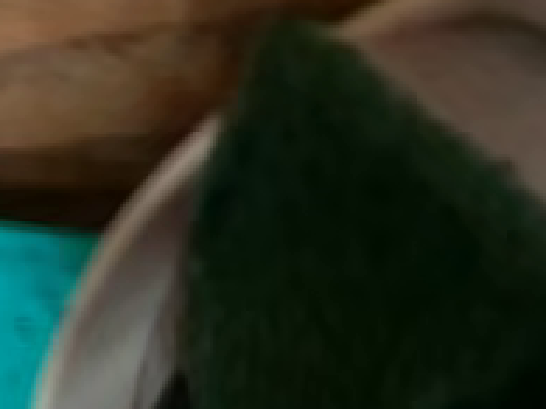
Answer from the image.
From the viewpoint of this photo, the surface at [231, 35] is 11.8 cm away.
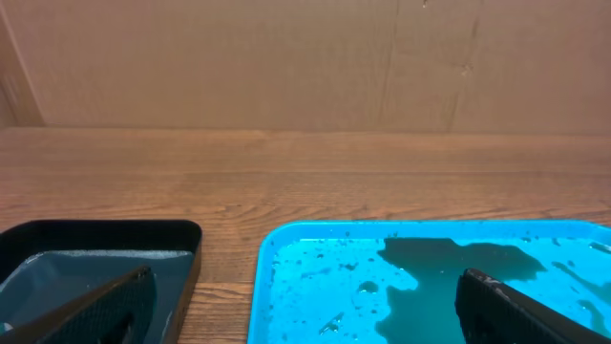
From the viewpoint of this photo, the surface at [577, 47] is 55.1 cm away.
